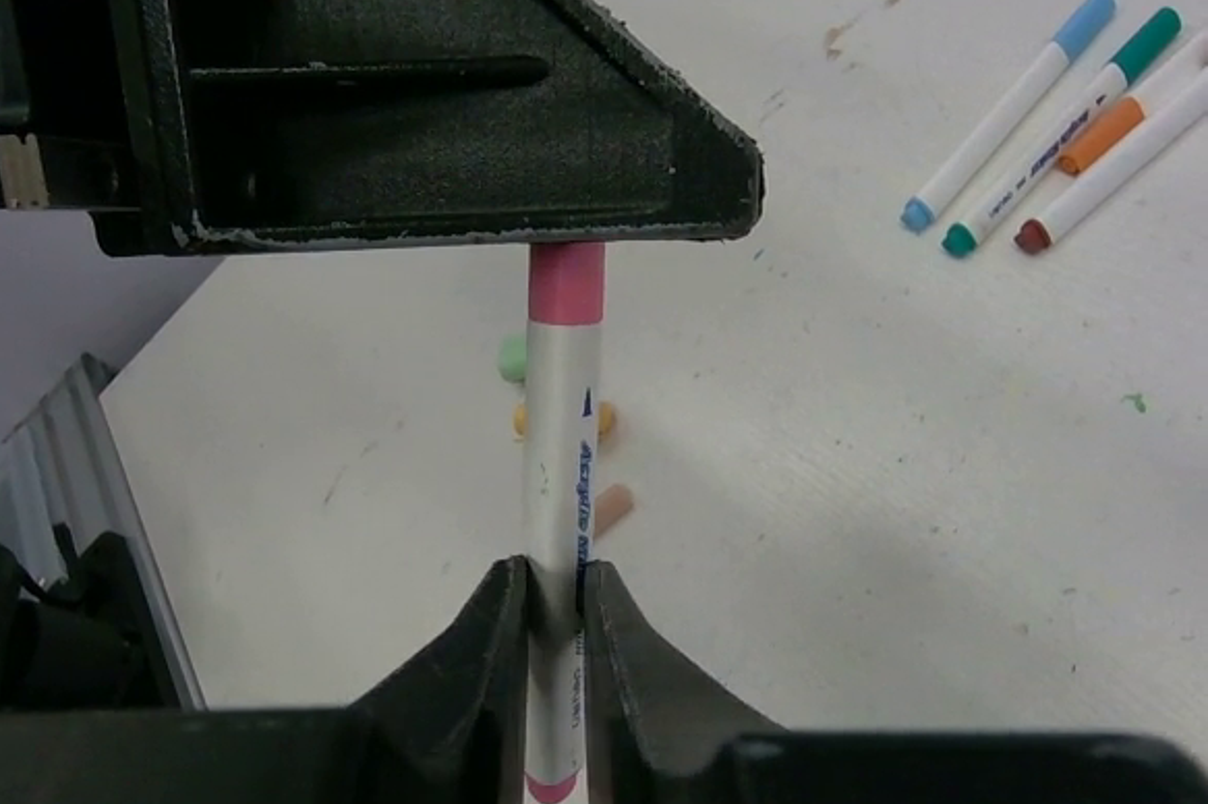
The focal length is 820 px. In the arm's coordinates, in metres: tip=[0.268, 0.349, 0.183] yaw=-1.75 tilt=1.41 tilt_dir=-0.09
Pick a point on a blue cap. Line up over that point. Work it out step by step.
Blue cap: at (1095, 13)
Where the gripper would land: (553, 548)
Offset right in the image: about 0.164 m
Offset up in the image: about 0.258 m
Image right, in the arm's axes = (cos(yaw), sin(yaw)) = (cos(-1.75), sin(-1.75)) = (-0.178, -0.984)
Image up, in the arm's axes = (-sin(yaw), cos(yaw)) = (0.984, -0.178)
Move = offset right * image right + offset up * image up = 0.164 * (-0.178, -0.984) + 0.258 * (0.984, -0.178) = (0.225, -0.207) m
Target = tip + move = (0.268, 0.349) + (0.225, -0.207) = (0.493, 0.142) m
Distance to move = sqrt(0.225^2 + (-0.207)^2) = 0.306 m
Lined up already (within 0.02 m)? 0.306 >= 0.02, so no
